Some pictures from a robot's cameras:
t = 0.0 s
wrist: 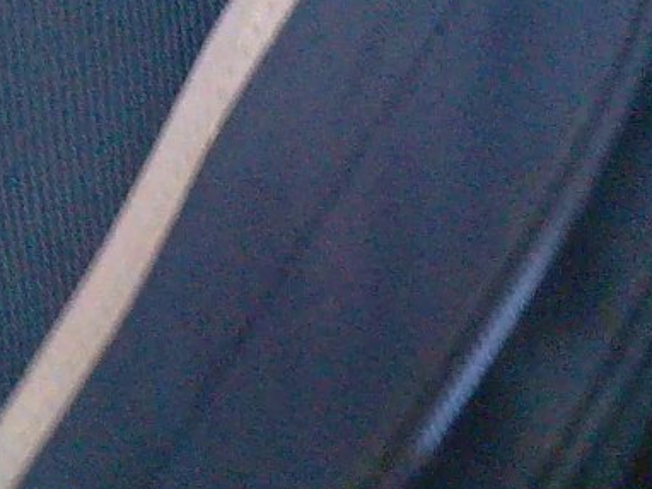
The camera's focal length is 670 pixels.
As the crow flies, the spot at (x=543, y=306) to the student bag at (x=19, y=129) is 10.7 centimeters.
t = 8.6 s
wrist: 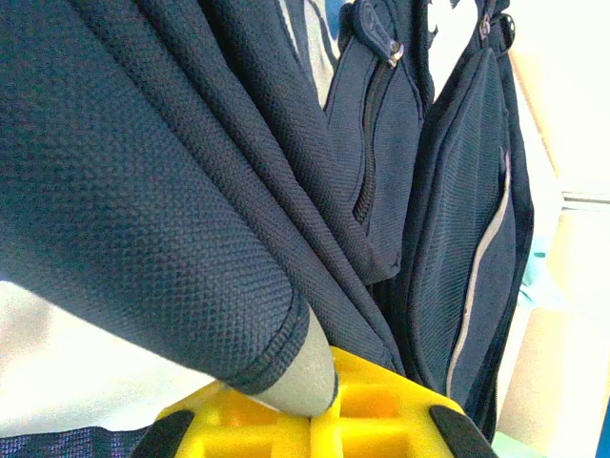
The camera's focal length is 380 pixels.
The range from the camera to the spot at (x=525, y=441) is 65.7 centimeters.
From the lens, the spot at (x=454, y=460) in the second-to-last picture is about 12.2 centimeters away.
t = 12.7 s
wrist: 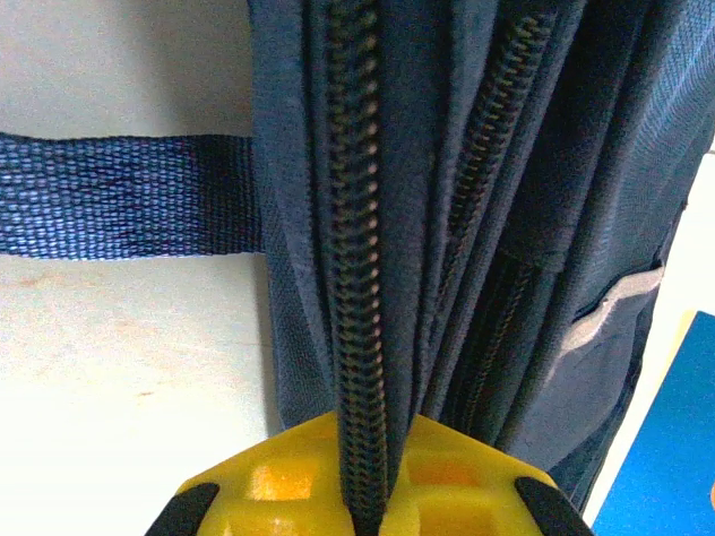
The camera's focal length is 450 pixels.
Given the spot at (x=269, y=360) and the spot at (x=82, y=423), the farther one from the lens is the spot at (x=269, y=360).
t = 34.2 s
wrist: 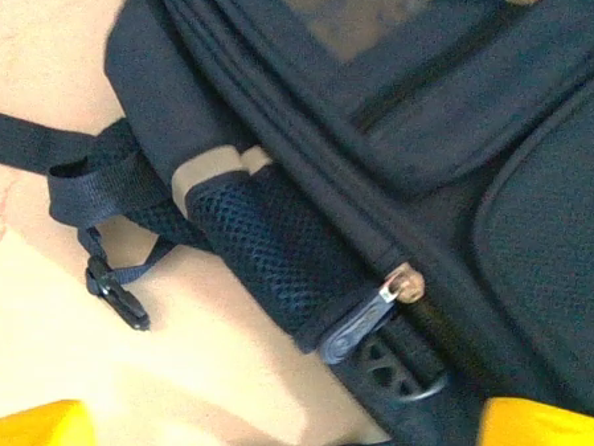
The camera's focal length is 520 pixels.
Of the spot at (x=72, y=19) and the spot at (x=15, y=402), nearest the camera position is the spot at (x=15, y=402).
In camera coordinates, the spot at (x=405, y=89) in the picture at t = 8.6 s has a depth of 20.3 centimeters.
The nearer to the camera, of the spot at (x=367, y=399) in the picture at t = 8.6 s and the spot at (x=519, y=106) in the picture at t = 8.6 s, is the spot at (x=367, y=399) in the picture at t = 8.6 s.
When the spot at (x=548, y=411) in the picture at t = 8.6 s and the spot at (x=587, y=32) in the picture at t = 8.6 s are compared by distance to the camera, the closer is the spot at (x=587, y=32) in the picture at t = 8.6 s.
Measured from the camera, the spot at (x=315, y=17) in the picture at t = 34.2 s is 21.9 centimeters away.
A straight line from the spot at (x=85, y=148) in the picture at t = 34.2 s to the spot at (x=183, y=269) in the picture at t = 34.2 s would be 8.2 centimeters long.
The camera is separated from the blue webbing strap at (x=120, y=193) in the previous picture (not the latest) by 8.5 centimeters.
